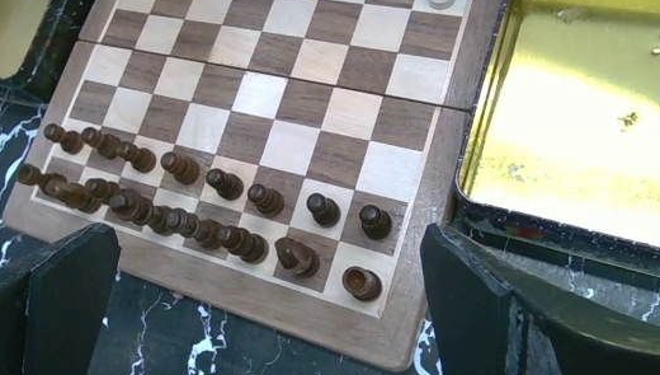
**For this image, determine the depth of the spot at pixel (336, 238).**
30.5 cm.

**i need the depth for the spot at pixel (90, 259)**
12.9 cm.

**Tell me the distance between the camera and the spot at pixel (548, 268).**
30.0 cm.

